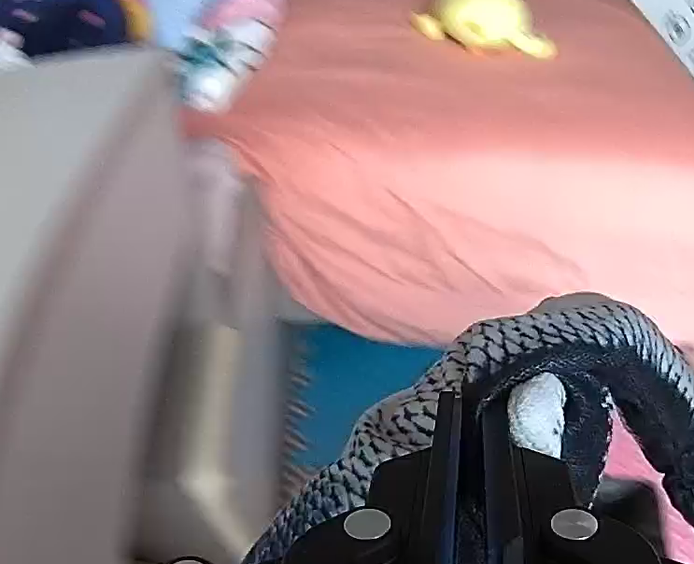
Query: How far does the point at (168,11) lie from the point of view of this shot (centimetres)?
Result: 80 centimetres
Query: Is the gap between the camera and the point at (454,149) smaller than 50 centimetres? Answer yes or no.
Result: no
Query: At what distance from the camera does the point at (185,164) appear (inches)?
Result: 18 inches
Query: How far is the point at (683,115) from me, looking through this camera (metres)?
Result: 0.88 metres
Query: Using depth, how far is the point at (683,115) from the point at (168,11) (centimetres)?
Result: 89 centimetres
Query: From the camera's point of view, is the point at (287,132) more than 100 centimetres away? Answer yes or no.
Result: no
